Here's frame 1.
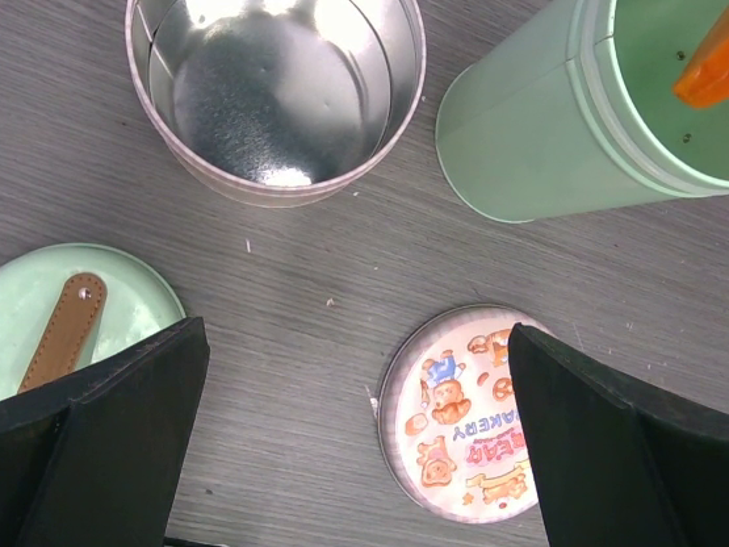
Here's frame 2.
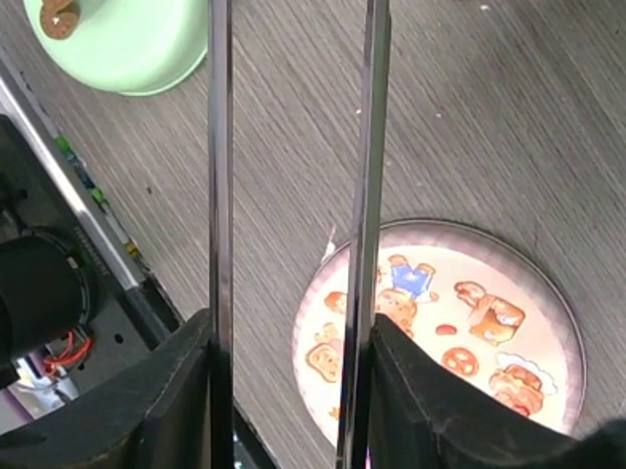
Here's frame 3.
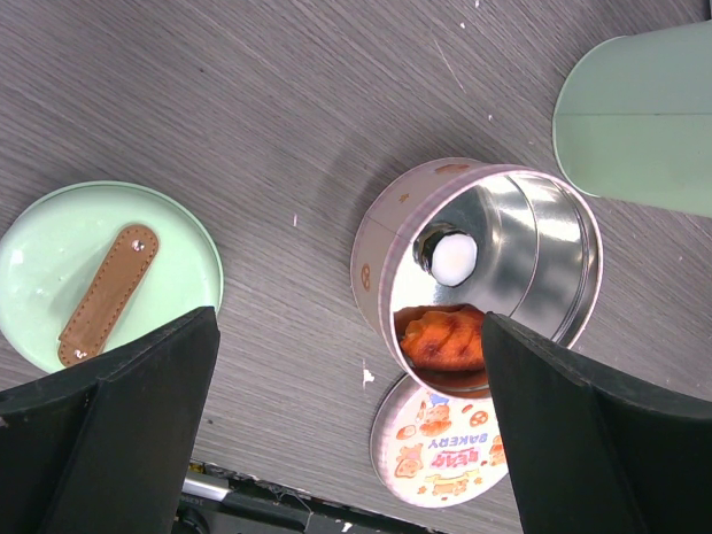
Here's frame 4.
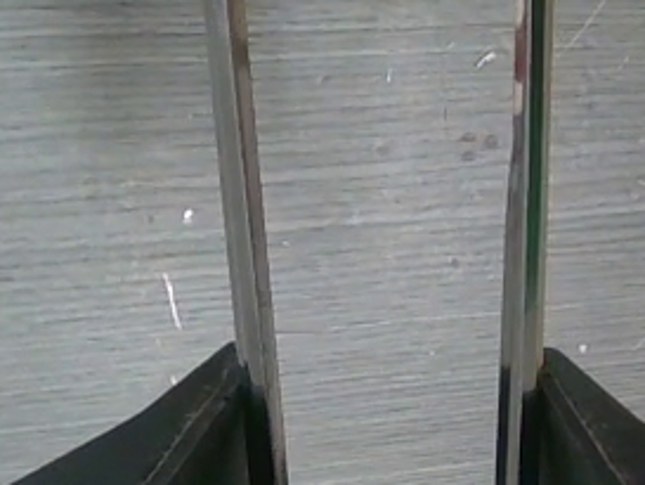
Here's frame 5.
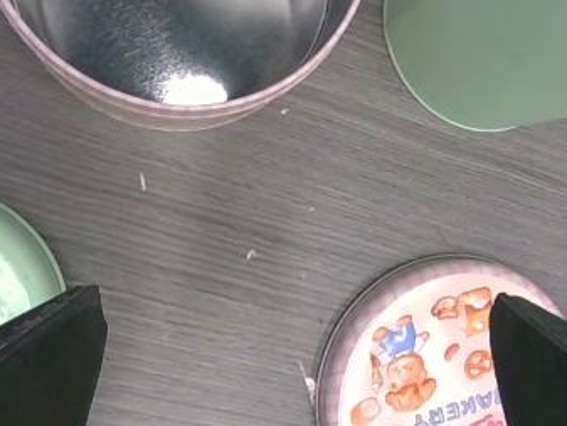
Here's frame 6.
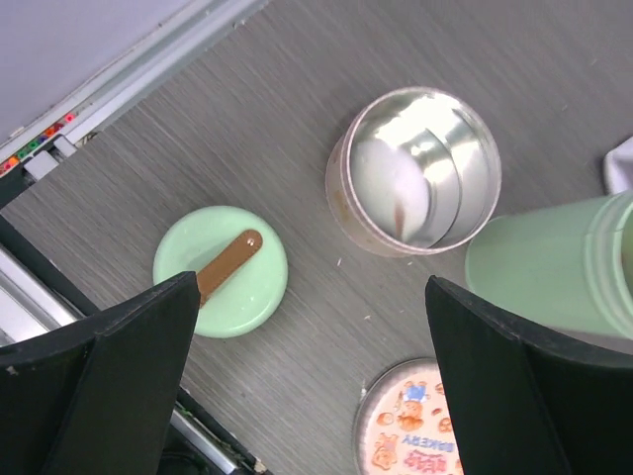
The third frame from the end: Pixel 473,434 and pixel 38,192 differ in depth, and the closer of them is pixel 38,192.
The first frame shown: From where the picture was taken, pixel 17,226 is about 26.6 centimetres away.
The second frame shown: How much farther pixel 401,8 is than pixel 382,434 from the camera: 15.7 centimetres.
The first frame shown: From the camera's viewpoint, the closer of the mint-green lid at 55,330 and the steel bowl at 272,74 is the mint-green lid.
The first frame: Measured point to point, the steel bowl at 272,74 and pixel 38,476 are 26.3 centimetres apart.
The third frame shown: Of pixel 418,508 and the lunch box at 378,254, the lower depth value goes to the lunch box at 378,254.
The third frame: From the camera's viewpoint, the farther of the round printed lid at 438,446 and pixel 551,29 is the round printed lid at 438,446.
